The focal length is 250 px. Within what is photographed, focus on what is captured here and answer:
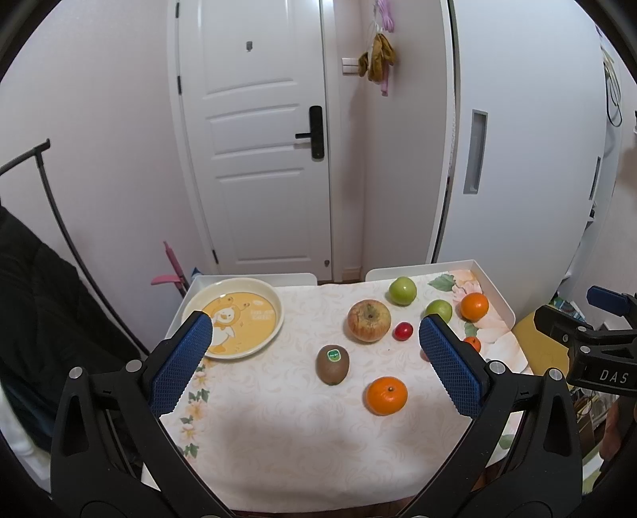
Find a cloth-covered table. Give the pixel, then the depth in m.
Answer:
(279, 430), 0.258 m

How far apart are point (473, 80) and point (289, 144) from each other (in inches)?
37.26

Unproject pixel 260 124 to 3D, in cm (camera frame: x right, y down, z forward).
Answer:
(-28.1, -59.2, 109.3)

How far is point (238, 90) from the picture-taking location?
991 millimetres

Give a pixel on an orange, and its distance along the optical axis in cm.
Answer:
(387, 395), 26.1 cm

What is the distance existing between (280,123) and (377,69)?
64.2cm

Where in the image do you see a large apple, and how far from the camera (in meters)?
[368,321], 0.360 meters

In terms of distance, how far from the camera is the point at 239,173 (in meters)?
1.224

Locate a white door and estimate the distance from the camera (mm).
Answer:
(259, 152), 1169 mm

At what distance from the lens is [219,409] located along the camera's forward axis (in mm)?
280

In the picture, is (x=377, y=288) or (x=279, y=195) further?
(x=279, y=195)

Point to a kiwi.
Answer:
[333,363]

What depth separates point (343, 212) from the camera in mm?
1366

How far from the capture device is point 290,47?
2.904 feet

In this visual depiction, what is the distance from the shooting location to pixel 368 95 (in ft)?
3.118

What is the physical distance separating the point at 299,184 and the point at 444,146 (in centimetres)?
92.3

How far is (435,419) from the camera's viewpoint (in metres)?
0.248

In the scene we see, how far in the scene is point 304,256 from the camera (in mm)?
1526

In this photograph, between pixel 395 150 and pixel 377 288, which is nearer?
pixel 377 288

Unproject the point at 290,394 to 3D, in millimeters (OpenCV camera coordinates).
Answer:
(-40, 221, 309)

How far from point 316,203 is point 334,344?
1050 mm

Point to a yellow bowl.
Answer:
(239, 317)

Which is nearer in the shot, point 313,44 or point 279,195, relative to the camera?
point 313,44
